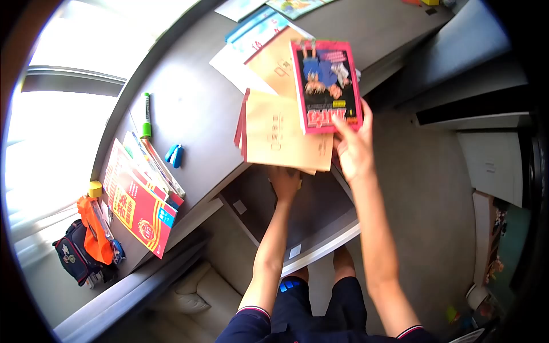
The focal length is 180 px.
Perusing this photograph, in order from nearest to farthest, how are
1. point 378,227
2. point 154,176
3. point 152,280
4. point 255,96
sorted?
point 378,227
point 255,96
point 154,176
point 152,280

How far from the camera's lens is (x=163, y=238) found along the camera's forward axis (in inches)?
15.60

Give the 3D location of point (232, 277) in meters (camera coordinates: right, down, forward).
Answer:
(-0.381, 0.887, 1.346)

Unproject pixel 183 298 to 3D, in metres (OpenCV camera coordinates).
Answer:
(-0.675, 0.895, 0.938)

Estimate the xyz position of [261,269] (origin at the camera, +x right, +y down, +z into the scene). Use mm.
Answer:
(-33, 221, 379)

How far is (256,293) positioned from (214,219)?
1.21 metres

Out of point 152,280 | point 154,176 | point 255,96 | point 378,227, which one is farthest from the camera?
point 152,280

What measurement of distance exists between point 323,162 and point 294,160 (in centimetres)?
5.8

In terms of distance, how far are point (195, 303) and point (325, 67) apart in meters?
1.53

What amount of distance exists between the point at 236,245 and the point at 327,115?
1.31m

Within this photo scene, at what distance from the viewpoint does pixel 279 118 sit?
328 mm

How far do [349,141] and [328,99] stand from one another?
88mm

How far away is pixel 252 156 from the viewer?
1.240 feet

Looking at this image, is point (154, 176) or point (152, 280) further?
point (152, 280)

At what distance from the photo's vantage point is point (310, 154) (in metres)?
0.34

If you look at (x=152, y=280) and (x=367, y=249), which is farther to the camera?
(x=152, y=280)

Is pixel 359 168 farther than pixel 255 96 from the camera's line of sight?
No

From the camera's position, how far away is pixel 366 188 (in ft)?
0.91

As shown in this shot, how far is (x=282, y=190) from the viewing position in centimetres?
58.5

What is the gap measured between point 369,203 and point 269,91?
0.28 meters

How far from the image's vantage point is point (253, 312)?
24.5 cm

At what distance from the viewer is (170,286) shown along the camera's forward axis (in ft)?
3.03

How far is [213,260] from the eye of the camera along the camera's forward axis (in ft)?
4.53
